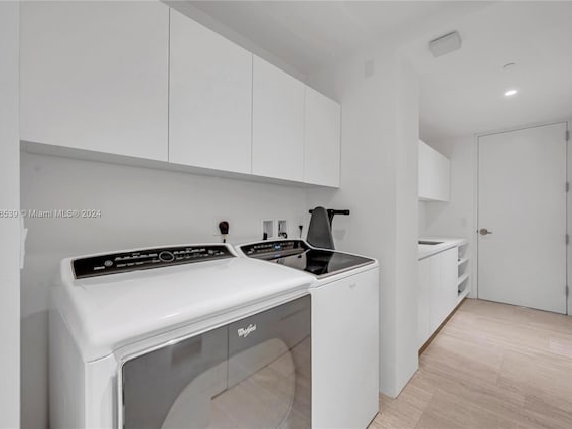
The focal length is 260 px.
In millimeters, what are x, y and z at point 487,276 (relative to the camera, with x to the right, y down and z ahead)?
(2809, 860, 3493)

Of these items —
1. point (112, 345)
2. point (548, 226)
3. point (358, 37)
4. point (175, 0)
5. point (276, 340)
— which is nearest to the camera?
point (112, 345)

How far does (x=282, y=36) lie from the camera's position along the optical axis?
174 cm

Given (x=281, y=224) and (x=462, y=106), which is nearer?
(x=281, y=224)

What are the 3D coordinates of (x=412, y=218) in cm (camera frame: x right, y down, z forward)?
(95, 3, 190)

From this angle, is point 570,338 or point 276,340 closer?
point 276,340

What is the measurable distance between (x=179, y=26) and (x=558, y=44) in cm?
235

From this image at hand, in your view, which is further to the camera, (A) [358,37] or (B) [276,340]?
(A) [358,37]

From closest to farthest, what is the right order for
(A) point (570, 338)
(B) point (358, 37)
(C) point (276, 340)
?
(C) point (276, 340), (B) point (358, 37), (A) point (570, 338)

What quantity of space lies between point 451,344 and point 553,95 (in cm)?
257

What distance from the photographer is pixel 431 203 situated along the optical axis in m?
4.03

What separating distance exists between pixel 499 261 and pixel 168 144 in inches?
166

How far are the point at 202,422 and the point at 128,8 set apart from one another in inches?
55.5

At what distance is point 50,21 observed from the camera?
0.83 metres

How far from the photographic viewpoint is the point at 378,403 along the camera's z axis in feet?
5.27

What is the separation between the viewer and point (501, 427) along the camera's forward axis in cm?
145

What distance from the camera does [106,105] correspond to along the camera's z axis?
0.93 meters

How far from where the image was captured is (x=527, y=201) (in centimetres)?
323

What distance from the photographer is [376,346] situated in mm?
1513

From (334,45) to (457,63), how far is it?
0.95m

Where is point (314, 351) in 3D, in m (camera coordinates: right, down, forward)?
(0.12, 0.59, 1.10)

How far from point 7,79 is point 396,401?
2247 mm

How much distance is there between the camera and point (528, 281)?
3.22 m
